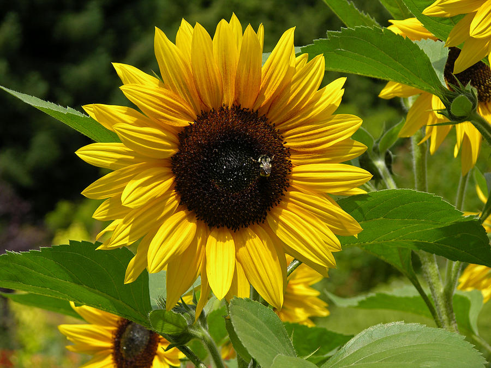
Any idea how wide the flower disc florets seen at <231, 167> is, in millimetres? It's about 70 mm across.
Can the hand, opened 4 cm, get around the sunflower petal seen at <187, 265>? Yes.
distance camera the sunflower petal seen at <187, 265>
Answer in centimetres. I'd estimate 44.9 cm.
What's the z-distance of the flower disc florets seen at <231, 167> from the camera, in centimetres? Around 50.1 cm.
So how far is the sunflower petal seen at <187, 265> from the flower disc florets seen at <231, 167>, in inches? About 3.1 in, straight-line.
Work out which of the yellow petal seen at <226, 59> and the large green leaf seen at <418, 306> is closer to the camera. It's the yellow petal.
